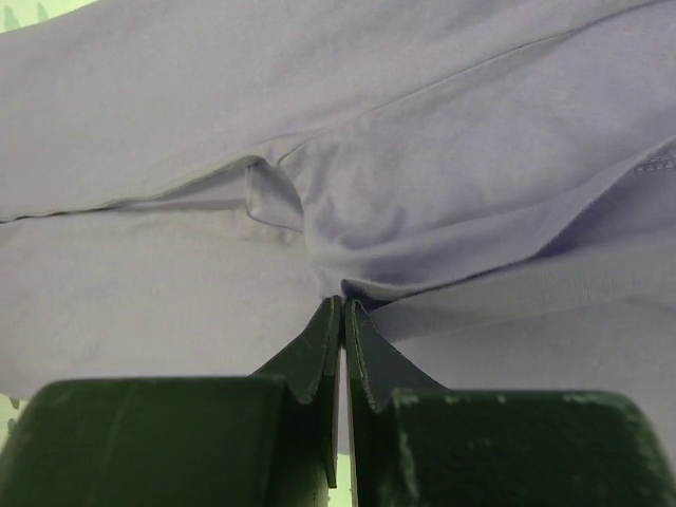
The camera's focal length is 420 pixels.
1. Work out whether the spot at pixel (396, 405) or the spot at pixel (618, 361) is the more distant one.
the spot at pixel (618, 361)
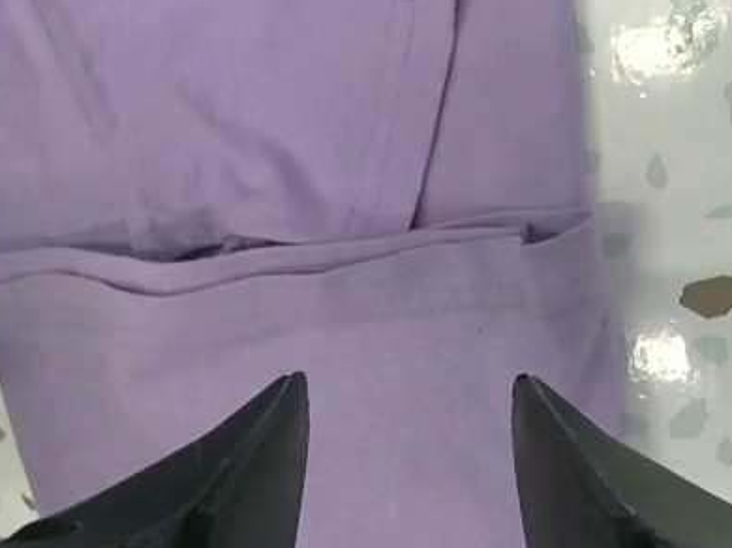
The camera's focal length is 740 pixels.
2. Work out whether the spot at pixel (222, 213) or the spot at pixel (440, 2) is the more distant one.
the spot at pixel (222, 213)
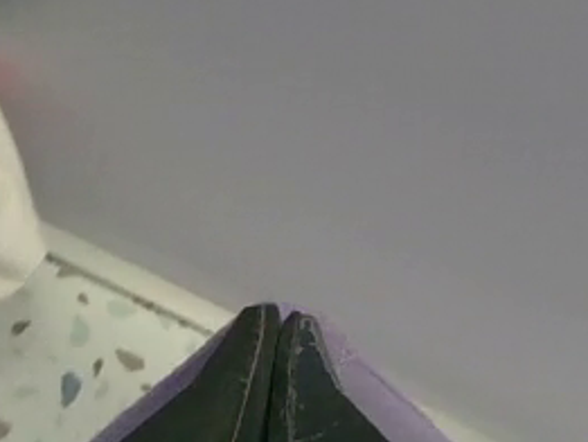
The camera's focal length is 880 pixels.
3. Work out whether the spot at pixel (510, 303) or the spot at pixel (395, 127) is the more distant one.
the spot at pixel (510, 303)
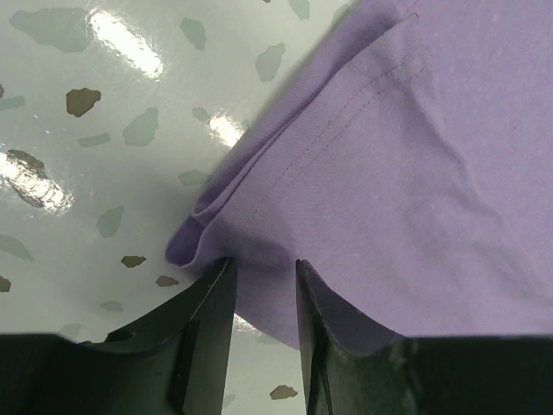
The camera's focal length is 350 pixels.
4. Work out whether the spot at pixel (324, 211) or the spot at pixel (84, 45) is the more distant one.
the spot at pixel (324, 211)
